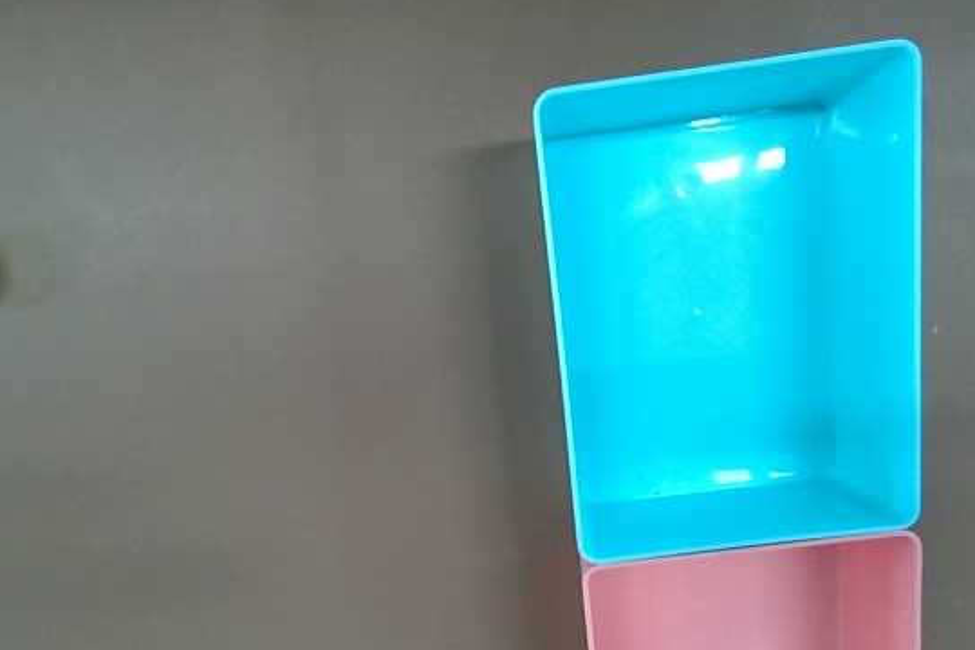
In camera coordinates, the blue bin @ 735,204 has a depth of 53 cm.
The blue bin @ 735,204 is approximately 24 cm in width.
